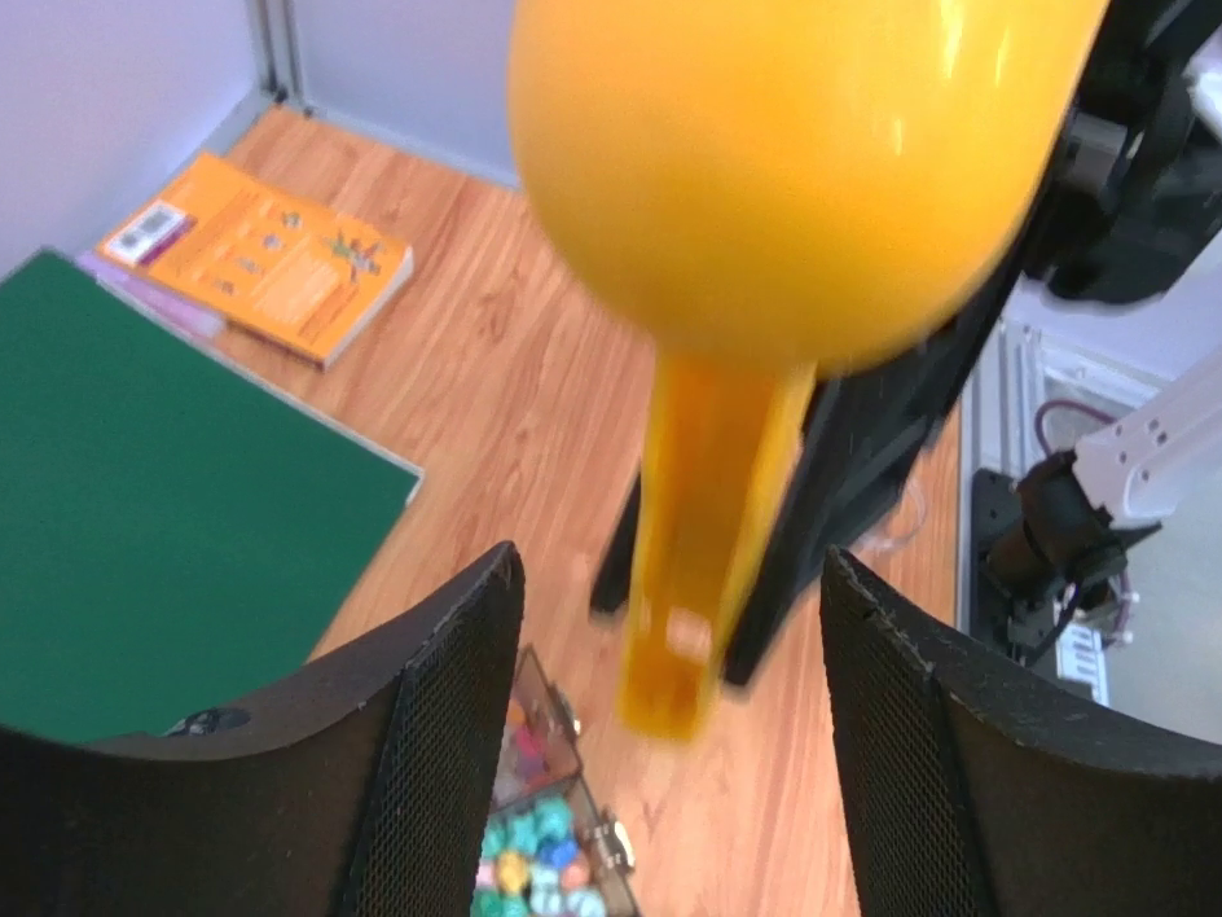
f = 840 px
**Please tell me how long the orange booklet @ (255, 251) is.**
It's about 20.0 cm long.

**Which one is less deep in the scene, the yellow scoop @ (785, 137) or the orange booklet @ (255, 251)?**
The yellow scoop is the nearer one.

